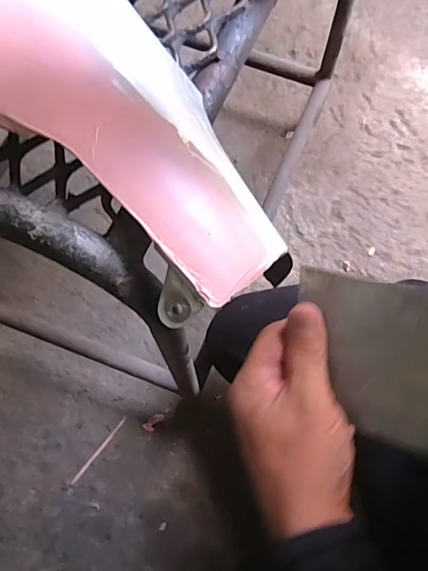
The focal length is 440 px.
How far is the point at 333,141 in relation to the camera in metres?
0.921

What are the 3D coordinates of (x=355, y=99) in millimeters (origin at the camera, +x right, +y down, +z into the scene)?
(290, -368, 971)

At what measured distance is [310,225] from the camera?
0.833m

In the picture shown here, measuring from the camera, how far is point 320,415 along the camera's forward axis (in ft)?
0.734

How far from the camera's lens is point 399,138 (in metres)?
0.927

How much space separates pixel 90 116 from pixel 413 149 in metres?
0.819

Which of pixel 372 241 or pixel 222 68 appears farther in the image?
pixel 372 241

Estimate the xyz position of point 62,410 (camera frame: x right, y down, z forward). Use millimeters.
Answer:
(-242, 204, 685)

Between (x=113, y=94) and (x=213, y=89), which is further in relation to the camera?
(x=213, y=89)

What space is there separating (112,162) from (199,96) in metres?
0.093

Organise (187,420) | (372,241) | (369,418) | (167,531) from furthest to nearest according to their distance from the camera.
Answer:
(372,241) → (187,420) → (167,531) → (369,418)

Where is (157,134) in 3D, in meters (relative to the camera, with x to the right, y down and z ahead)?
(-0.031, -0.081, 0.262)

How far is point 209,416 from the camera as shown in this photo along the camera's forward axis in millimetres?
681

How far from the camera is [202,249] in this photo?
0.246m

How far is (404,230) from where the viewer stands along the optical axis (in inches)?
32.65

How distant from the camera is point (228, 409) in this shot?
68.5 cm

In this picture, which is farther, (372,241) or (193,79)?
(372,241)

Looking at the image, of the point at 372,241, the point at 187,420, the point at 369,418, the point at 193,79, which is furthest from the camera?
the point at 372,241

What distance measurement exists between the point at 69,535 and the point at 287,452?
0.530 meters

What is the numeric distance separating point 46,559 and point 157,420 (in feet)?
0.821

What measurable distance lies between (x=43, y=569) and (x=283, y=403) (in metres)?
0.567

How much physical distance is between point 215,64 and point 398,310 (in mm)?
208

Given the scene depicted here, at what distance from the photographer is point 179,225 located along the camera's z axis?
248 millimetres
